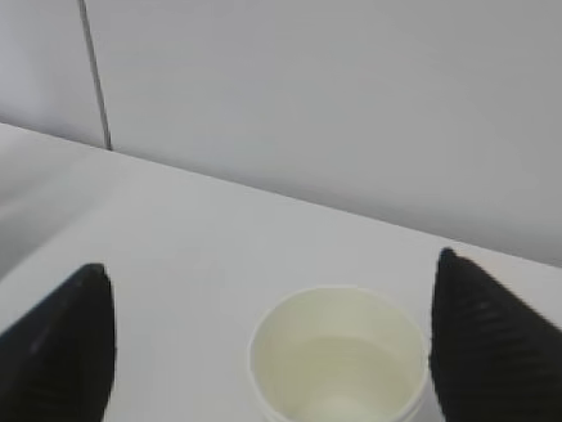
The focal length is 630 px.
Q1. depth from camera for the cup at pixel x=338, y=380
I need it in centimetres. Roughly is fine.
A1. About 33cm.

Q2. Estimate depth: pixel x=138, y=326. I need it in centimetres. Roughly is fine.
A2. About 39cm.

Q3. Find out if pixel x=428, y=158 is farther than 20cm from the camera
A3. Yes.

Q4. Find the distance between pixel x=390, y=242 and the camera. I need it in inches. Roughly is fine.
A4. About 17in.

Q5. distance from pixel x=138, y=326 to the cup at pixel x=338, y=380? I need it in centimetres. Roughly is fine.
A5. About 13cm.

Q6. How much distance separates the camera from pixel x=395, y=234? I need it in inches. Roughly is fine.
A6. About 18in.

